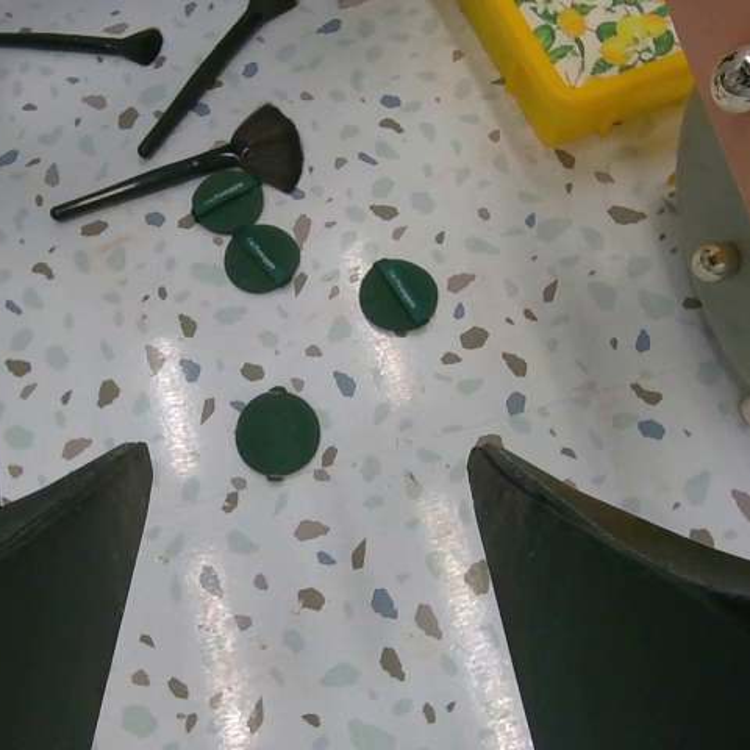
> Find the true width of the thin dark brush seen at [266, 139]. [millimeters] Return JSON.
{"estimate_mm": 60}
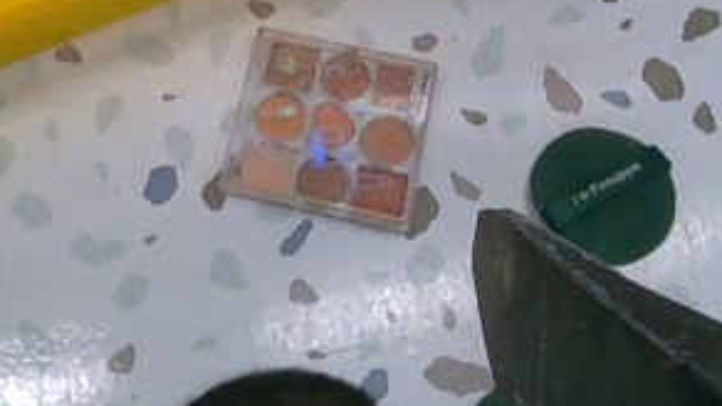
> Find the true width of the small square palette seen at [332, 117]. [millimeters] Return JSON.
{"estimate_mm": 70}
